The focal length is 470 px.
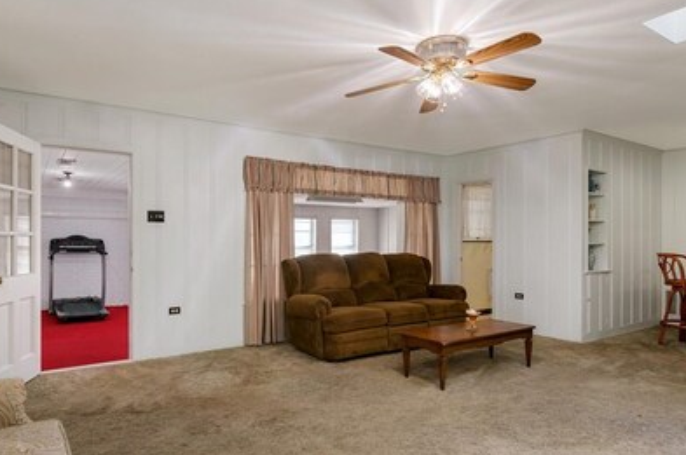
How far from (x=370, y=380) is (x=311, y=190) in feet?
8.53

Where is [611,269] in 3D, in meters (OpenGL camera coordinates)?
(3.31, -0.54, -6.14)

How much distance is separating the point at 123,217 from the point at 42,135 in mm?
5502

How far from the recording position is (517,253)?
6386mm

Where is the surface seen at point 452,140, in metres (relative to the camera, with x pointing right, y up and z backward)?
(1.38, 1.11, -6.25)

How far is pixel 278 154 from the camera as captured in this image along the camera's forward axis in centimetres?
561

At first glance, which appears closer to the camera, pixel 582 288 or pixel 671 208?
pixel 582 288

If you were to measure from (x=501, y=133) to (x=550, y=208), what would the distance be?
111 cm

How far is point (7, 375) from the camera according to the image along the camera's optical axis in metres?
3.34

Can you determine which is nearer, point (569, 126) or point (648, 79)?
point (648, 79)

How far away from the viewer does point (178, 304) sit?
4.81m

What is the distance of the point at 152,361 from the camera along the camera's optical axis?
4473mm

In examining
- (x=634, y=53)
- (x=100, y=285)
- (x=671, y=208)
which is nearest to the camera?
(x=634, y=53)

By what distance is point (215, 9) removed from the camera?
2687 millimetres

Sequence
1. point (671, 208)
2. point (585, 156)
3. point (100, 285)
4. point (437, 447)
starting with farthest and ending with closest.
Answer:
point (100, 285)
point (671, 208)
point (585, 156)
point (437, 447)

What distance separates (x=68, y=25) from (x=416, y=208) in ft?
16.2

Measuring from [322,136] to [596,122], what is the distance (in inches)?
120

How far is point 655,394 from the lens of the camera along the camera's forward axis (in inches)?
148

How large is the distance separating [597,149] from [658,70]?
2315 millimetres

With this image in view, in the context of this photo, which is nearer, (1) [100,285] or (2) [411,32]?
(2) [411,32]

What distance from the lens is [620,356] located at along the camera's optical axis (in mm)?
4980

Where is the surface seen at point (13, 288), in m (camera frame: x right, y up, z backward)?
(-2.54, -0.47, -3.44)

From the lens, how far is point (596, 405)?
3.49 meters
